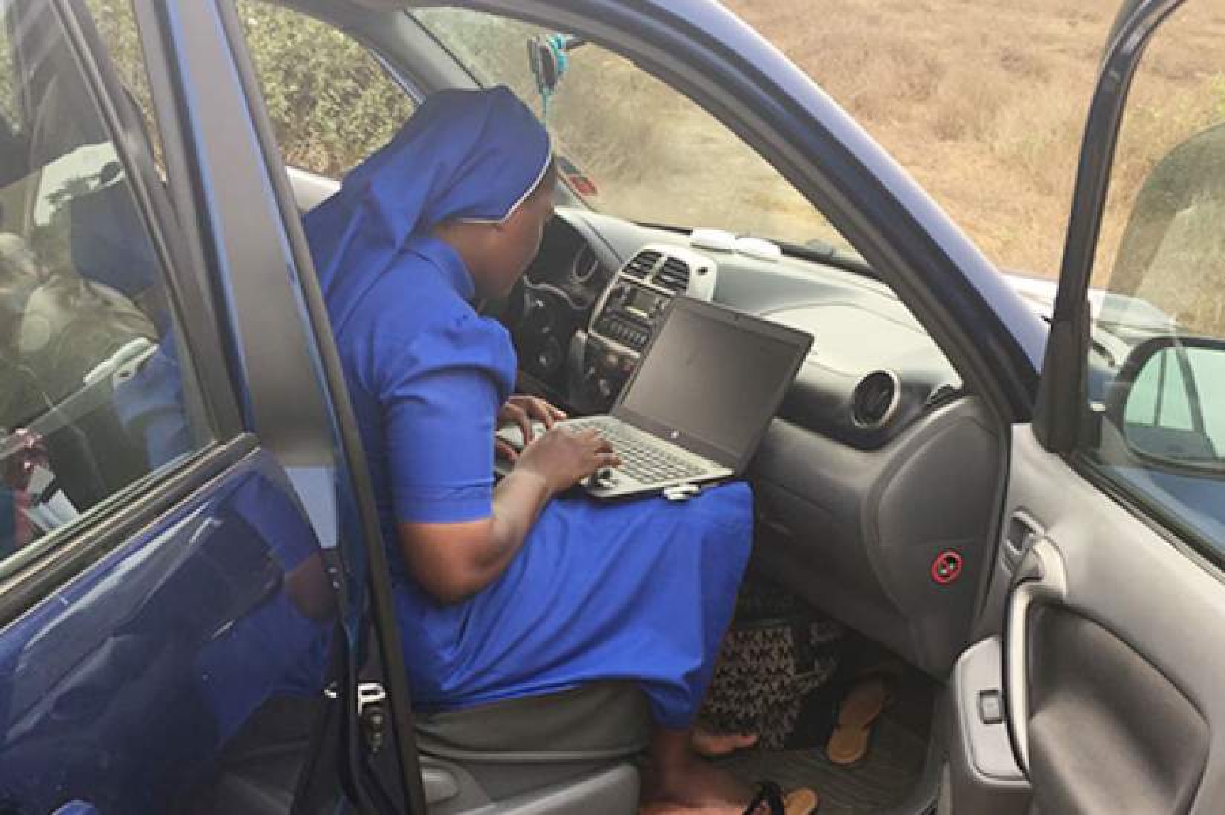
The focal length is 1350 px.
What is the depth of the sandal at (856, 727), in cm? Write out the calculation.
Opposite edges: (874, 679), (838, 765)
Real size ≈ 19.4 cm
Size in pixels = √((874 - 838)² + (765 - 679)²) = 93 px
Depth = focal length · real size / size in pixels = 1350 · 19.4 / 93 = 281.6 cm
